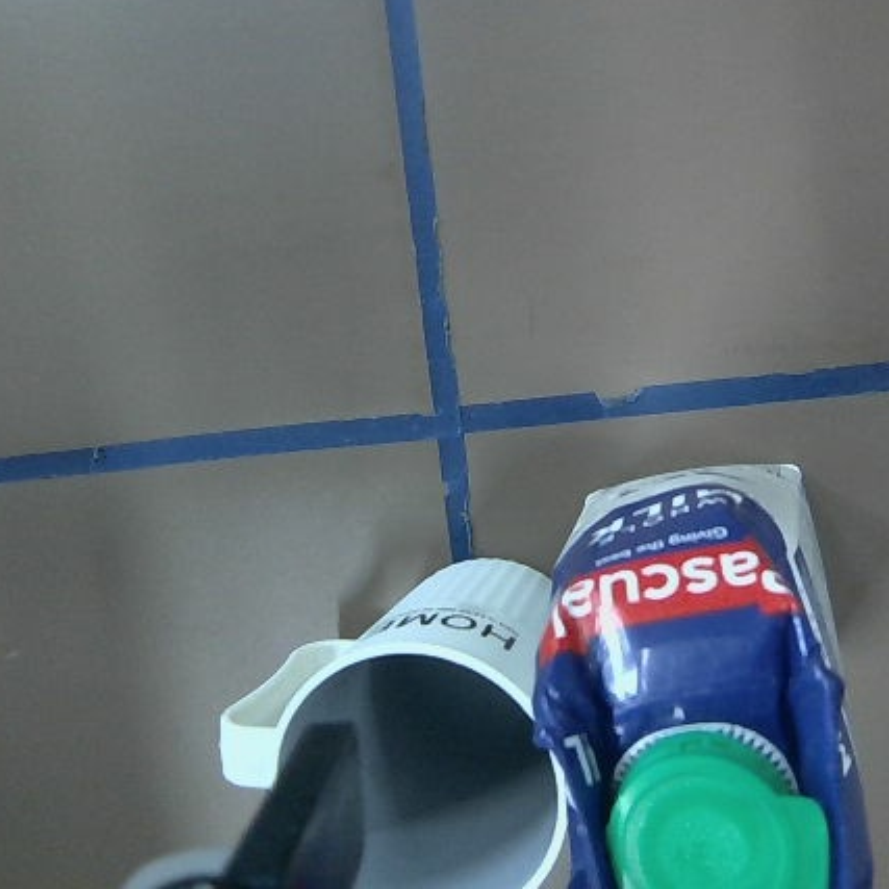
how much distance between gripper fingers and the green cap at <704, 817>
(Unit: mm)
Something like 15 millimeters.
